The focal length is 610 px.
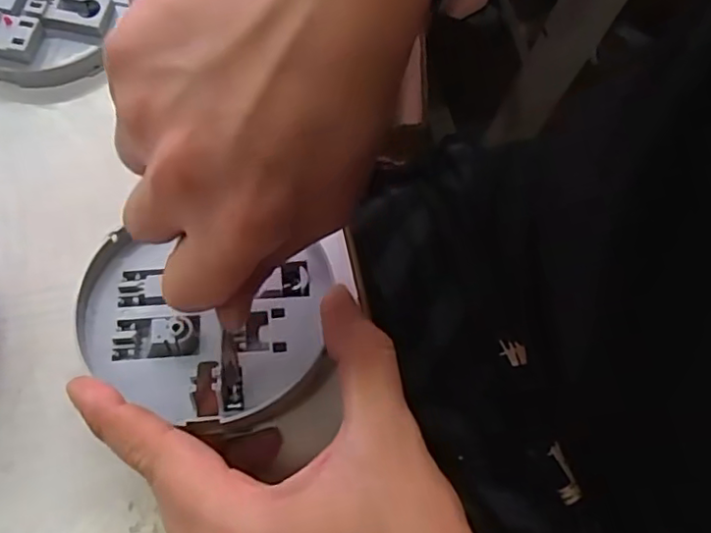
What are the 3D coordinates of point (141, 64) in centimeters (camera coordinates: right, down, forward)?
(-6.3, -6.0, 17.3)

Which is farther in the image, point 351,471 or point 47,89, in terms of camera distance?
point 47,89

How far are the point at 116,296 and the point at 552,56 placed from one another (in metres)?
0.56

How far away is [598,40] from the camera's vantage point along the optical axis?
23.82 inches

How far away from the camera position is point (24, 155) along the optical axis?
28.8cm

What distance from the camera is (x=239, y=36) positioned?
17.2 cm

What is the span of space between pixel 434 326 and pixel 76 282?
23.7cm

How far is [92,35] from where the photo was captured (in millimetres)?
297

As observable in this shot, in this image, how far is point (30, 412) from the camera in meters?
0.25

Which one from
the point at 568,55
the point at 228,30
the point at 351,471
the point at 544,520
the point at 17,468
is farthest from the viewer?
the point at 568,55

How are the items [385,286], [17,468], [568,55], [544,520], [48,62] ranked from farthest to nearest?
[568,55]
[385,286]
[544,520]
[48,62]
[17,468]

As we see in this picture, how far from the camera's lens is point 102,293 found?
25.1 cm

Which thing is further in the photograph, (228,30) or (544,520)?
(544,520)

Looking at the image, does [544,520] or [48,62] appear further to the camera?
[544,520]

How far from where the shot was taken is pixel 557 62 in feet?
2.15

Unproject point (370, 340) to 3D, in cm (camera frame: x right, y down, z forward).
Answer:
(0.5, 2.7, 22.3)

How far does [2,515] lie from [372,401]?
0.16m

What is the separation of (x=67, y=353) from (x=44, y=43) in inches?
6.16

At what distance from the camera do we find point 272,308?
25.4cm

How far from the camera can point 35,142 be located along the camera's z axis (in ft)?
0.95

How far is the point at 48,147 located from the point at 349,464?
8.51 inches

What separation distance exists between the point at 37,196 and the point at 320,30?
0.18m

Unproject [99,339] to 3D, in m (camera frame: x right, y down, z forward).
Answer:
(-0.106, 0.030, 0.243)
